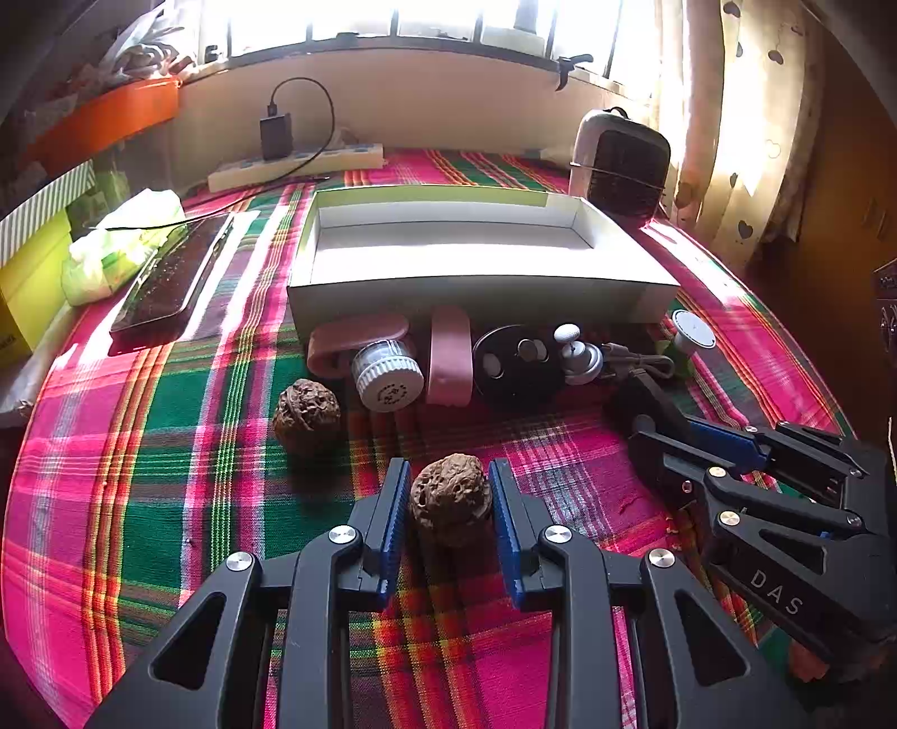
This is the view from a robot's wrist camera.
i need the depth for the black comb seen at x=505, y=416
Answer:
no black comb in view
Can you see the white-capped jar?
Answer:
yes
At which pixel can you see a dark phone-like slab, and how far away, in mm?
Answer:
x=167, y=280, 185 millimetres
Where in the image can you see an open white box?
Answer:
x=477, y=280
